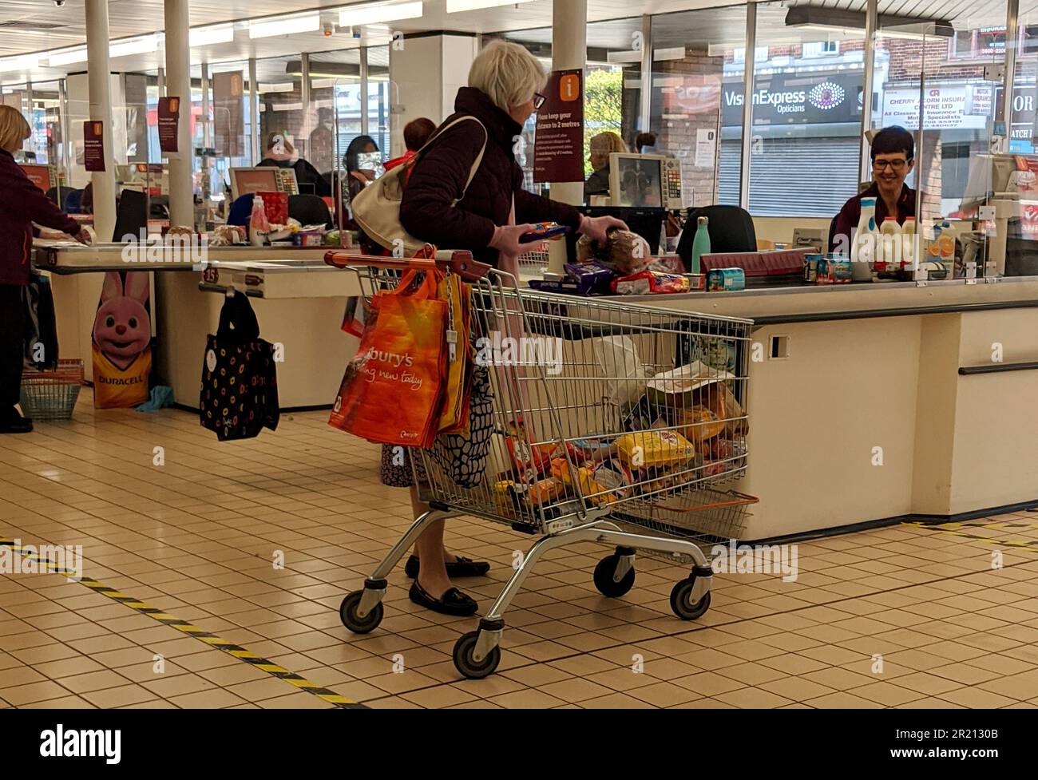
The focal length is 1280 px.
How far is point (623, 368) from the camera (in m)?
3.881
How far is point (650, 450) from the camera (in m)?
3.828
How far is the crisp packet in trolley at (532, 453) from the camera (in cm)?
356.6
